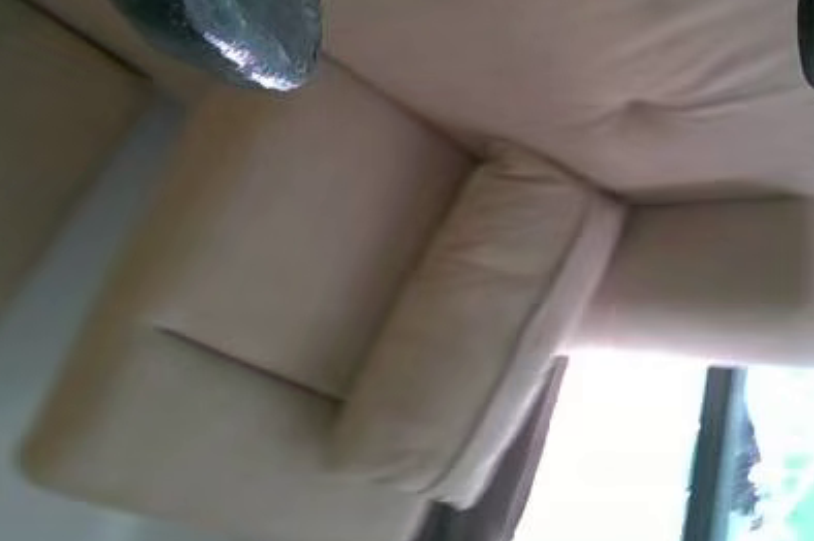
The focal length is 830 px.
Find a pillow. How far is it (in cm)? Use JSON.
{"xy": [509, 273], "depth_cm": 105.2}
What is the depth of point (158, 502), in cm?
94.2
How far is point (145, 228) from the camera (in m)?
0.972
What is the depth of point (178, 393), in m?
0.939
